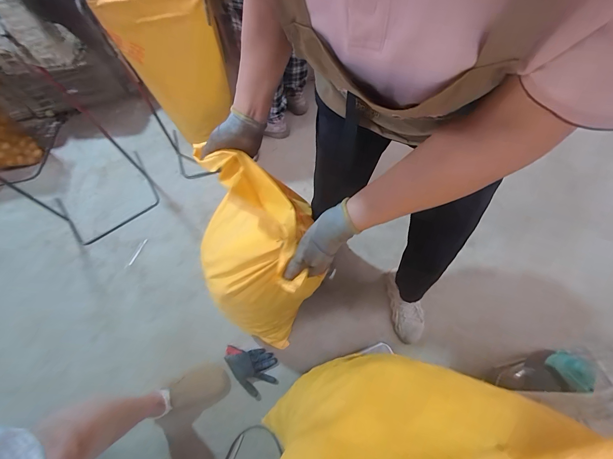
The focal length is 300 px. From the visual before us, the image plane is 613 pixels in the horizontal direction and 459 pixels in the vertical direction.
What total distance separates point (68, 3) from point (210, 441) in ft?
5.671

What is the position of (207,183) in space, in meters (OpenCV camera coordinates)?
(-0.444, -0.207, 1.336)

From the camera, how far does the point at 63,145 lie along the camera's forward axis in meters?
1.472

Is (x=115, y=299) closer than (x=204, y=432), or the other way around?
(x=204, y=432)

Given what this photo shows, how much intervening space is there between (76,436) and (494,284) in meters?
1.238

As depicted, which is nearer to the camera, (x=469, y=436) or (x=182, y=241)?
(x=469, y=436)

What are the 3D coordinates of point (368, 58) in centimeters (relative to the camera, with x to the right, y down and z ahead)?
(5.0, -13.8, 23.9)

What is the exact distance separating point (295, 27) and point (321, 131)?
1.124 ft

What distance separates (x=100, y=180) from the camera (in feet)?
4.566

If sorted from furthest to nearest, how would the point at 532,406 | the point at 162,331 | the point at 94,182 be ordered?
1. the point at 94,182
2. the point at 162,331
3. the point at 532,406

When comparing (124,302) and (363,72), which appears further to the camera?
(124,302)

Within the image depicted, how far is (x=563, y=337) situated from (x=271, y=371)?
0.917 meters

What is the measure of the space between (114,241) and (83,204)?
270 mm

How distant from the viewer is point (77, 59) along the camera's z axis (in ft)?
4.210

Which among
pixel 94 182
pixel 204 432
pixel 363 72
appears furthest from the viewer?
pixel 94 182

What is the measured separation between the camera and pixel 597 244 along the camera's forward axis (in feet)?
3.621

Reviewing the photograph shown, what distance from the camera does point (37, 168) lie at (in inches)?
56.87

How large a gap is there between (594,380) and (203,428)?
1.118 m

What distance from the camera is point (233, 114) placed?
0.508 metres

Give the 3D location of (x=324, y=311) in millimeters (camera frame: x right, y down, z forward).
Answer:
(62, 288, 1045)

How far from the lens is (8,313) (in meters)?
1.126

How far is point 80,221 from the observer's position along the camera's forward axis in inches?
51.17

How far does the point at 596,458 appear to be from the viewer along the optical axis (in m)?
0.216
